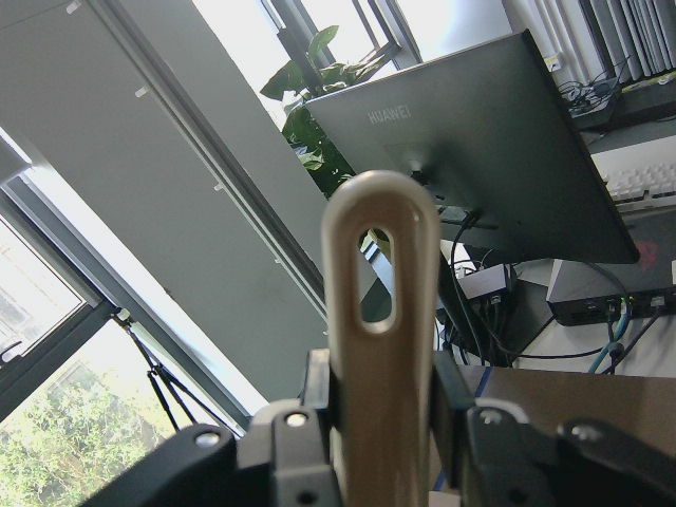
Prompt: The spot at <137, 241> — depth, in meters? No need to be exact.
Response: It's about 1.70 meters away.

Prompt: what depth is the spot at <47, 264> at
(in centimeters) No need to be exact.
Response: Maybe 175 centimeters.

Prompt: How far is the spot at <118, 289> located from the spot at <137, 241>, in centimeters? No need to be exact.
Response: Somewhere around 29 centimeters.

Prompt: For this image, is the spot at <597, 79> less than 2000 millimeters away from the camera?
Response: No.

